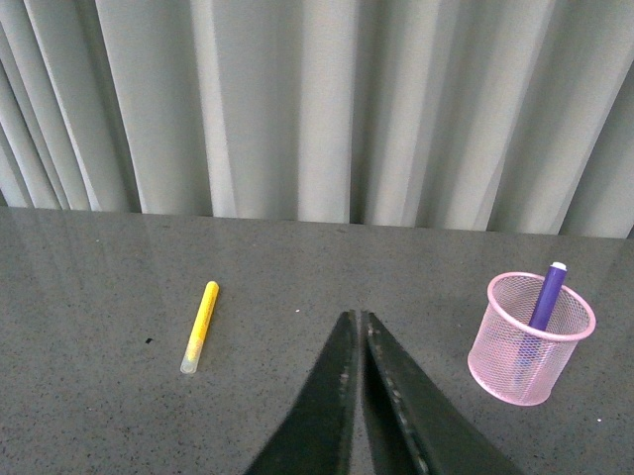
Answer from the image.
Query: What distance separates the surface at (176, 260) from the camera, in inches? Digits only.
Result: 21.8
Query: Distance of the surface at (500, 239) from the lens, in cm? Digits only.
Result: 64.9
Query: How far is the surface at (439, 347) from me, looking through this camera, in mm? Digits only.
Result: 434
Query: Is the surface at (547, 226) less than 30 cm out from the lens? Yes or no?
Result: no
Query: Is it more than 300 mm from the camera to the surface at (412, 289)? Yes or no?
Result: yes
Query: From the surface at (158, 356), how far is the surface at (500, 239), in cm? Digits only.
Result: 54.1
